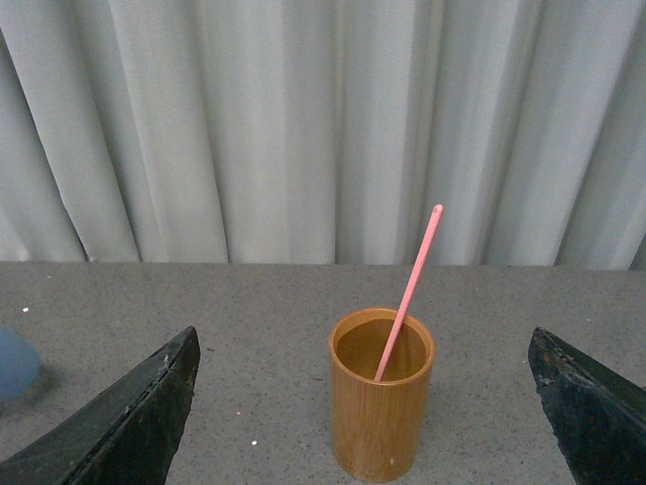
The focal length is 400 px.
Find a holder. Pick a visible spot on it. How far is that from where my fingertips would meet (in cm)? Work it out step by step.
Where the fingertips would meet: pixel (354, 337), depth ≈ 10.0 cm
Holder: pixel (382, 414), depth ≈ 29.3 cm
Forward = object depth − fingertip depth = 29.3 − 10.0 = 19.3 cm
Right of the fingertips ≈ 3.5 cm
Down from the fingertips ≈ 10.0 cm
Total distance = √(forward² + right² + down²) = √(19.3² + 3.5² + 10.0²) = 22.0 cm
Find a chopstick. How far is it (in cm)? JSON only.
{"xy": [409, 292], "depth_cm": 31.4}
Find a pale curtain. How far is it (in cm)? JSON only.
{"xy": [253, 130], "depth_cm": 53.7}
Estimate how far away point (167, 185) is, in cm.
56.4
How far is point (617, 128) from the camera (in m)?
0.560
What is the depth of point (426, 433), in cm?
38.4
